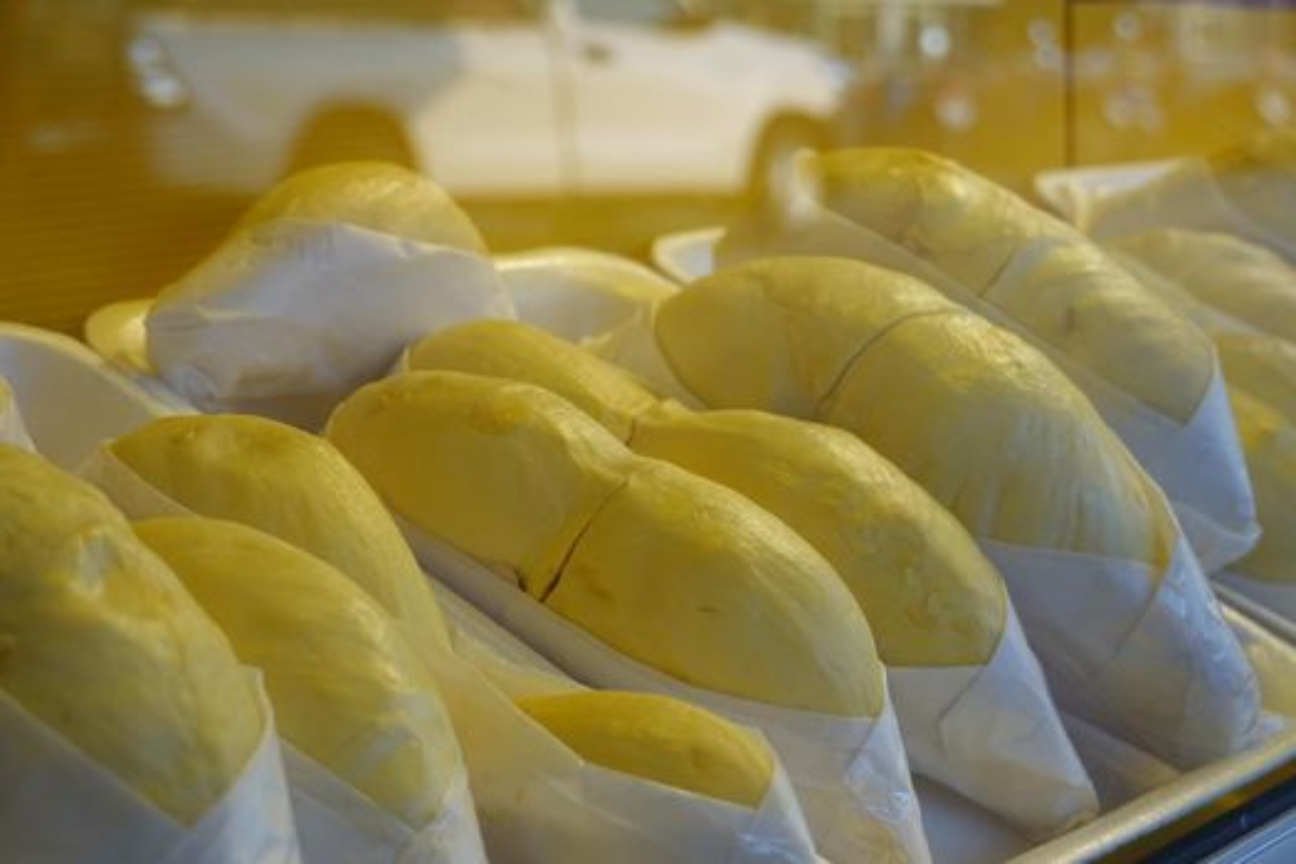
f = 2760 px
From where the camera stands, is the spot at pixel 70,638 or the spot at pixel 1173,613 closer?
Comparing the spot at pixel 70,638 with the spot at pixel 1173,613, the nearer to the camera is the spot at pixel 70,638.
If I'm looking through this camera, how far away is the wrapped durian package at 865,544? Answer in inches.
Measured from the camera, the wrapped durian package at 865,544 is 32.2in away.
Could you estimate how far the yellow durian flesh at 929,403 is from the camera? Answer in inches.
The yellow durian flesh at 929,403 is at a depth of 34.4in.
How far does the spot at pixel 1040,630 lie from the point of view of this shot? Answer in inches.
The spot at pixel 1040,630 has a depth from the camera of 34.7in.
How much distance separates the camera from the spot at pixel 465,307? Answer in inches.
The camera depth at the spot at pixel 465,307 is 37.3in.
